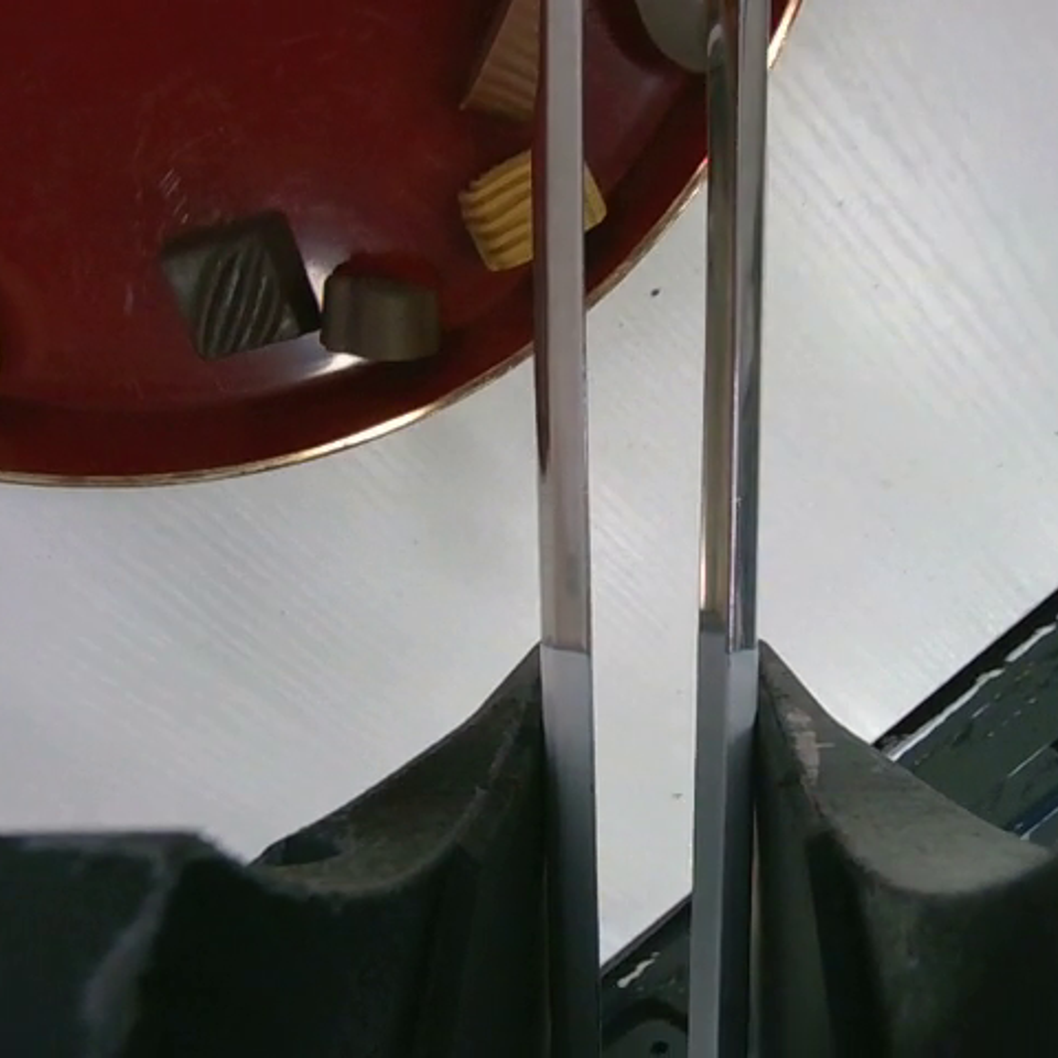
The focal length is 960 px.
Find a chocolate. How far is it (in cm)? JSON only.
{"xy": [232, 265], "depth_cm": 19.7}
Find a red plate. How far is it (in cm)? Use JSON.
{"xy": [69, 131], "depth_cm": 19.6}
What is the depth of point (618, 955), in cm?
31.8
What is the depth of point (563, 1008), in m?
0.111
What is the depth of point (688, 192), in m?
0.198
